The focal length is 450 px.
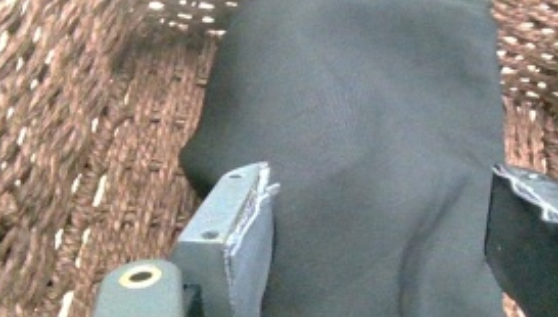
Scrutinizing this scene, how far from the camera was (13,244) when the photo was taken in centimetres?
17.0

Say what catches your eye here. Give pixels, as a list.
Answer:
- black cloth (364, 150)

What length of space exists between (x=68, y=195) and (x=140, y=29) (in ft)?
0.315

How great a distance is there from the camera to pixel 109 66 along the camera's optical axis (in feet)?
0.745

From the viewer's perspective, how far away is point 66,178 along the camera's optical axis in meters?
0.200

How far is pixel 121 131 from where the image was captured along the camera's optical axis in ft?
0.747

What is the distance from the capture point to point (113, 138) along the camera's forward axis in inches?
8.91

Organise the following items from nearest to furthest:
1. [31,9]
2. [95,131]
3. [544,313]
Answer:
[544,313]
[31,9]
[95,131]

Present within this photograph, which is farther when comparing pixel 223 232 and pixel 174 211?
pixel 174 211

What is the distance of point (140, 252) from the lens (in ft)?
0.672

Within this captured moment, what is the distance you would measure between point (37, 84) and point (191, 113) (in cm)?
7.6

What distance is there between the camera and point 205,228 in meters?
0.079

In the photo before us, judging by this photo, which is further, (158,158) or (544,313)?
(158,158)

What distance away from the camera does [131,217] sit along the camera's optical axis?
8.31 inches

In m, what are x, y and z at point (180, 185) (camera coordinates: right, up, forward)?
(-0.046, -0.013, 0.220)

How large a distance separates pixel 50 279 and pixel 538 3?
27.1 centimetres

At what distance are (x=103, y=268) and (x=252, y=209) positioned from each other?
0.452 feet

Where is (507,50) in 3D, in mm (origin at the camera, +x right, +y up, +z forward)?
(137, 65, 254)
